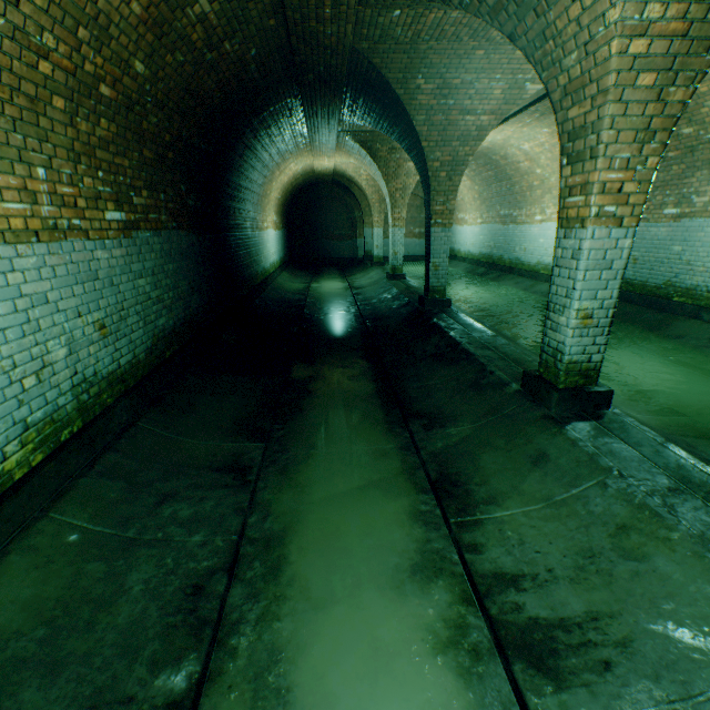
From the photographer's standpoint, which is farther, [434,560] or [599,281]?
[599,281]

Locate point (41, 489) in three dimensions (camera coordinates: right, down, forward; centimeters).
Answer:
(-227, 98, 257)

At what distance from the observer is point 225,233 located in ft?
25.9

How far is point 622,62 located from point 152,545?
4.93 meters

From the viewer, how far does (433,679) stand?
6.37 feet

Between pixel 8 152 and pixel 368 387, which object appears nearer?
pixel 8 152

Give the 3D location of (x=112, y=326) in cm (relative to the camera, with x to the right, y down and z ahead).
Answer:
(-251, -29, 367)

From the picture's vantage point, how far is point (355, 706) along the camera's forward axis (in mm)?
1842

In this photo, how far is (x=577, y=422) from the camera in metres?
3.50

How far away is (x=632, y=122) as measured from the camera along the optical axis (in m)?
2.82

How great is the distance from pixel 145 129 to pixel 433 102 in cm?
477

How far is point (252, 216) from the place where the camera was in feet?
35.2

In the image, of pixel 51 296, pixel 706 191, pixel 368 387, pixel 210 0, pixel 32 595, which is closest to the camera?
pixel 32 595

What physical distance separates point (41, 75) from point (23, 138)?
1.64 ft

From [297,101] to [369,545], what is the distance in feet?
27.1

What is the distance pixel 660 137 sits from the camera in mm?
2889

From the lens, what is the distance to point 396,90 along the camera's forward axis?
6047mm

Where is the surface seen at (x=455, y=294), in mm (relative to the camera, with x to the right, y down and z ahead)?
(3601, -2169, 12734)

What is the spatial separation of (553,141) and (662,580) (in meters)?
11.2

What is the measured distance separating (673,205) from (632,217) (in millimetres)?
6336

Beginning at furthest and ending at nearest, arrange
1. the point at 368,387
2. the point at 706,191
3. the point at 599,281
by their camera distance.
the point at 706,191, the point at 368,387, the point at 599,281

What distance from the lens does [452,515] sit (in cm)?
288

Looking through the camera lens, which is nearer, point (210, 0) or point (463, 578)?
point (463, 578)
